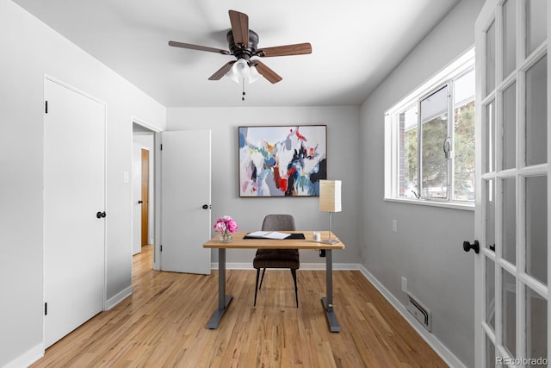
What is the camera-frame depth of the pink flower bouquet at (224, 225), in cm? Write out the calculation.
Edges: (213, 225), (237, 225)
Physical span across the view ≈ 22.6 cm
Apparent span = 237 − 213 = 24 px
Focal length ≈ 260 px
Depth = focal length × physical span ÷ apparent span = 260 × 22.6 ÷ 24 = 244.8 cm
